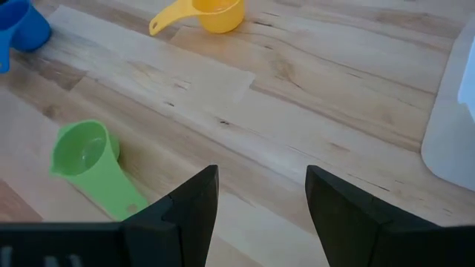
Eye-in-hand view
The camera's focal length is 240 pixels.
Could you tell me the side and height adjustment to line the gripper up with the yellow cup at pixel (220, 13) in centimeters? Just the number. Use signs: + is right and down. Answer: [-3.8, -9.4]
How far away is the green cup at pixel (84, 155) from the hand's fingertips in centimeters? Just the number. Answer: 25.8
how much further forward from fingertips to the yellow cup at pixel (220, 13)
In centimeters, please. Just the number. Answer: 24.1
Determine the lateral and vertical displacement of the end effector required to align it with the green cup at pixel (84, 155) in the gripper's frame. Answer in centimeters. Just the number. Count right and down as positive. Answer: [-19.4, 6.4]
